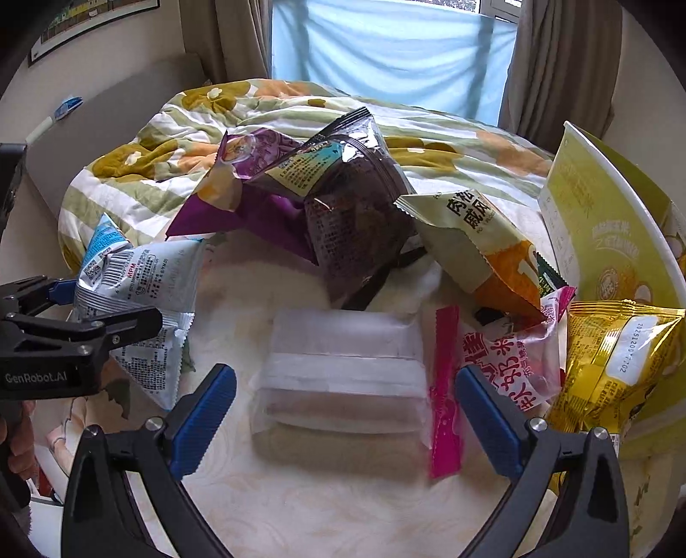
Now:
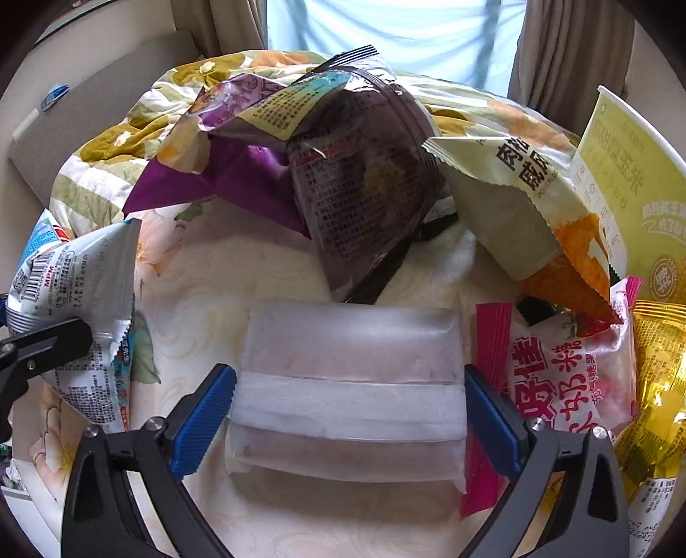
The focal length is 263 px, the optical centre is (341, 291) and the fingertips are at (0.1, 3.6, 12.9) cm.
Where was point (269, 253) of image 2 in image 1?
[285, 275]
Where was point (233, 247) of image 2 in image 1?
[257, 269]
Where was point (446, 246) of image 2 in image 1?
[419, 270]
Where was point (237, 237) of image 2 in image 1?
[259, 261]
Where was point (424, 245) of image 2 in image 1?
[402, 270]
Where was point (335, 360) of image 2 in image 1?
[335, 344]
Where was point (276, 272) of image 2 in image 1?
[291, 288]
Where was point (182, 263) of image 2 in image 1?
[214, 279]
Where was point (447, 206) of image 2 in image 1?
[417, 241]
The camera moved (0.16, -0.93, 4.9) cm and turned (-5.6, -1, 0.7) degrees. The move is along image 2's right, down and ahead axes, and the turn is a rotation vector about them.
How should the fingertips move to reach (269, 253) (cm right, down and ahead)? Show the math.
Match in image 1: (285, 275)
Lens distortion: small
Corrected for the turn = (285, 275) rotated by (5.6, 1, -0.7) degrees = (289, 250)
Disparity in x = 289 - 269 = 20 px
Pixels from centre = 289 - 341 = -52 px
Depth = (focal length × move right - pixels from centre × move ahead) / disparity = (263 × 0.16 - (-52) × 4.9) / 20 = (42.08 - (-254.8)) / 20 = 296.88 / 20 = 14.8 cm
Right of the camera ≈ -4.2 cm
Down from the camera ≈ -2.2 cm
From the fingertips = (right, down, depth) - fingertips = (-4.2, -2.2, 14.8) - (0.1, 3.6, 12.9) = (-4.3, -5.8, 1.9) cm
Would closing now pinch that exact spot? no
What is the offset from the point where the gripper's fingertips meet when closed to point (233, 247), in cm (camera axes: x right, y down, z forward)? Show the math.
Match in image 1: (257, 269)
Lens distortion: small
Corrected for the turn = (257, 269) rotated by (5.6, 1, -0.7) degrees = (261, 244)
Disparity in x = 261 - 233 = 28 px
Pixels from centre = 261 - 341 = -80 px
Depth = (focal length × move right - pixels from centre × move ahead) / disparity = (263 × 0.16 - (-80) × 4.9) / 28 = (42.08 - (-392)) / 28 = 434.08 / 28 = 15.5 cm
Right of the camera ≈ -6.8 cm
Down from the camera ≈ -2.8 cm
From the fingertips = (right, down, depth) - fingertips = (-6.8, -2.8, 15.5) - (0.1, 3.6, 12.9) = (-6.9, -6.4, 2.6) cm
Would closing now pinch that exact spot? no
